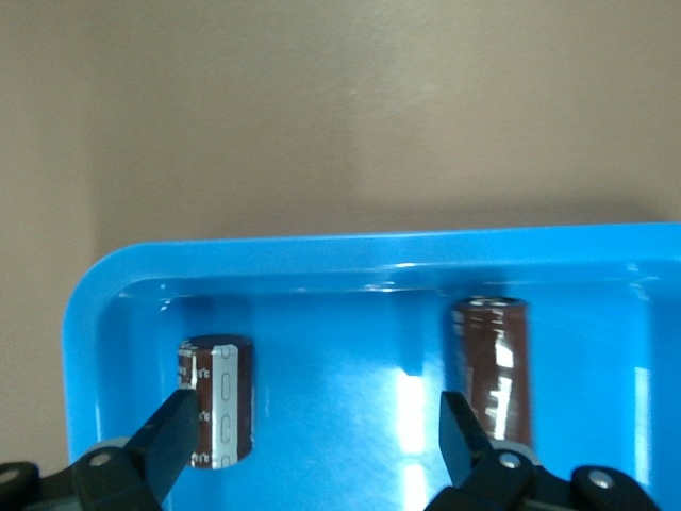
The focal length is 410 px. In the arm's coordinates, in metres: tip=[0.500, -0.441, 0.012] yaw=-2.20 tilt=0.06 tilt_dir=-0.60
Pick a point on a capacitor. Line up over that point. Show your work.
Capacitor: pixel (491, 324)
Spot straight below the gripper: (320, 398)
Error right in the image ≈ 0.067 m
Error up in the image ≈ 0.036 m
Image right, in the arm's axes = (cos(yaw), sin(yaw)) = (cos(-2.20), sin(-2.20)) = (-0.589, -0.808)
Image up, in the arm's axes = (-sin(yaw), cos(yaw)) = (0.808, -0.589)
Move = error right × image right + error up × image up = 0.067 × (-0.589, -0.808) + 0.036 × (0.808, -0.589) = (-0.010, -0.075) m
New position = tip + move = (0.500, -0.441) + (-0.010, -0.075) = (0.490, -0.516) m
Distance to move = √((-0.010)² + (-0.075)²) = 0.076 m
Already lined up (within 0.02 m)? 0.076 ≥ 0.02, so no
